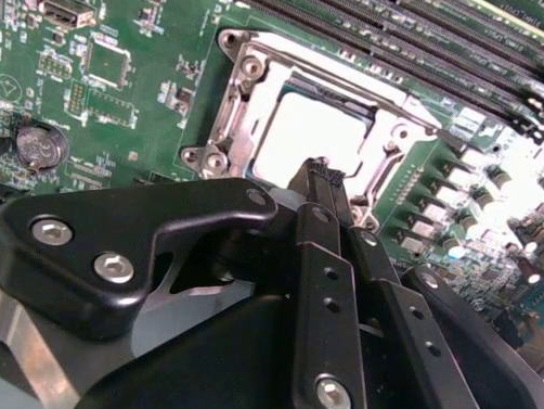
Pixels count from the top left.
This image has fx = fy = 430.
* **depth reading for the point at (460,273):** 22.9 centimetres
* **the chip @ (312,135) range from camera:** 18.4 centimetres
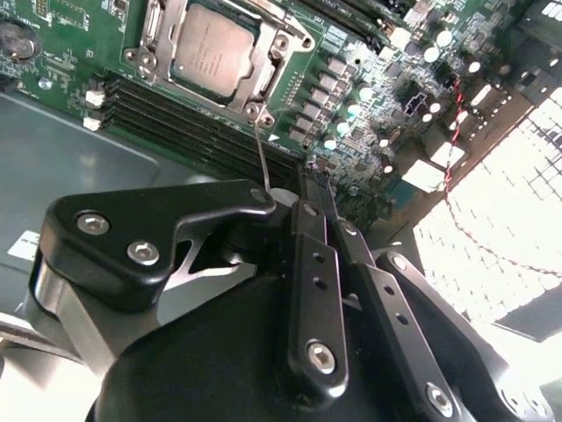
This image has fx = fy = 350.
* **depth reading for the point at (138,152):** 25.5 centimetres
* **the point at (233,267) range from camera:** 11.0 centimetres
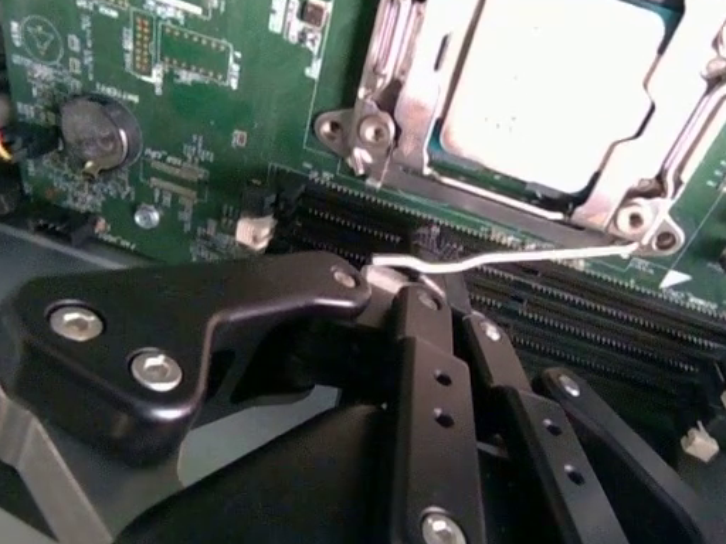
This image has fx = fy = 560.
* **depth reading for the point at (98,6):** 15.1 centimetres
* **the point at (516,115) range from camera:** 13.2 centimetres
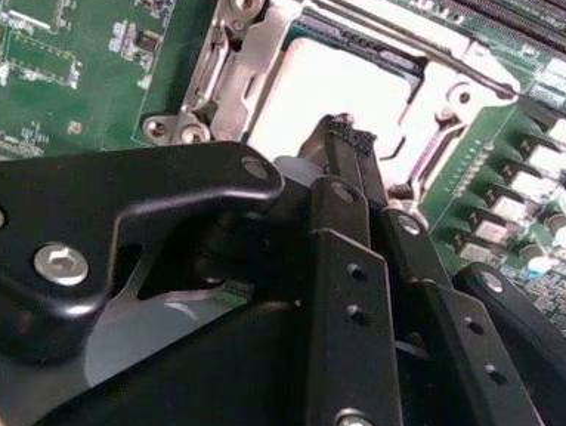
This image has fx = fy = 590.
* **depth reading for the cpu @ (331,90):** 17.0 centimetres
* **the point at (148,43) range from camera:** 17.4 centimetres
